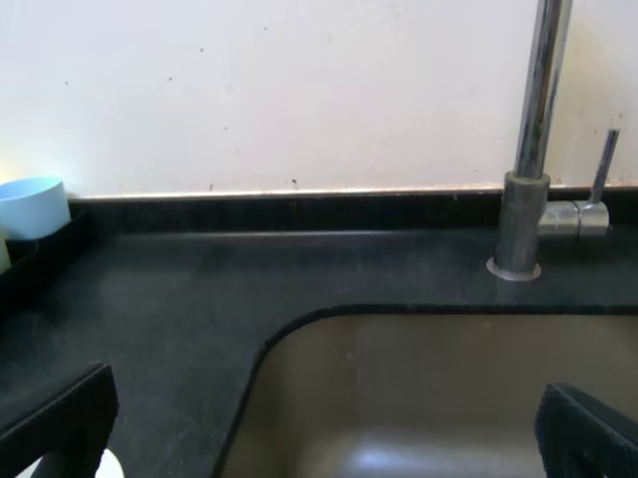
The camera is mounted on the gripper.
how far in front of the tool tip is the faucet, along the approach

~27 cm

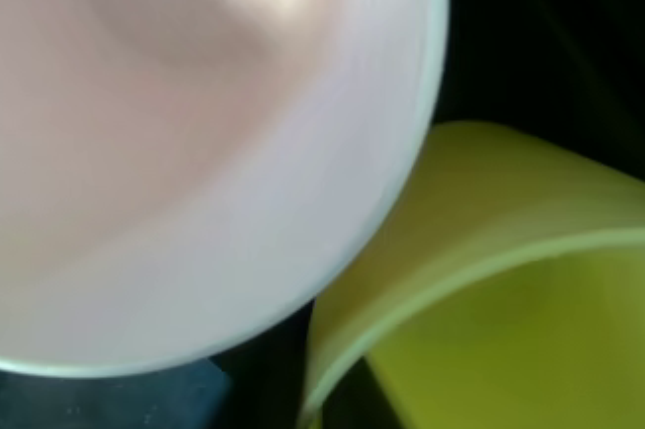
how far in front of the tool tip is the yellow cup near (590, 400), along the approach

~3 cm

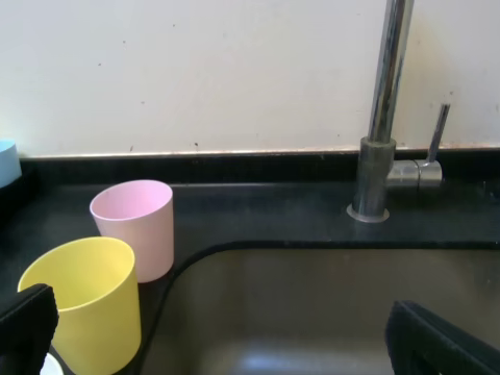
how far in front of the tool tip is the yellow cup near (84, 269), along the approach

~14 cm

